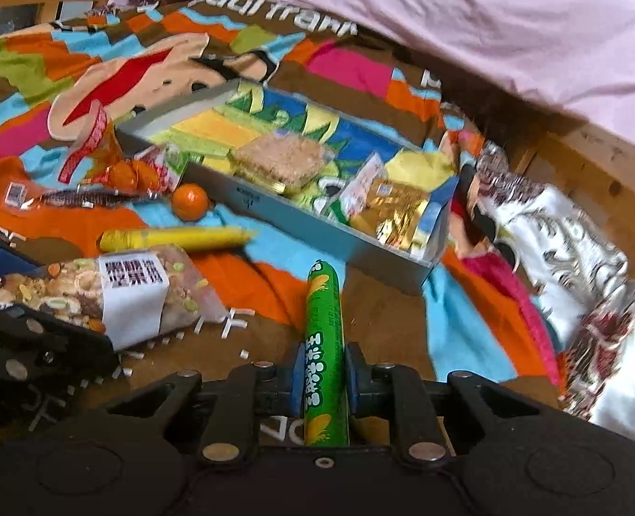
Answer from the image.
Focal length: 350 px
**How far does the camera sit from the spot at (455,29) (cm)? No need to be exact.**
about 54 centimeters

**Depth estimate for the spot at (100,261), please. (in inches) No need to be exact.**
about 6 inches

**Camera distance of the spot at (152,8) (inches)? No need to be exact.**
about 22 inches

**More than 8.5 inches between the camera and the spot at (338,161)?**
yes

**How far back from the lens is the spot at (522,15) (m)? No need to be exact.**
about 0.46 meters

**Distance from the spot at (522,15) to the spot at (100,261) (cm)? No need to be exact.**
about 75 centimeters

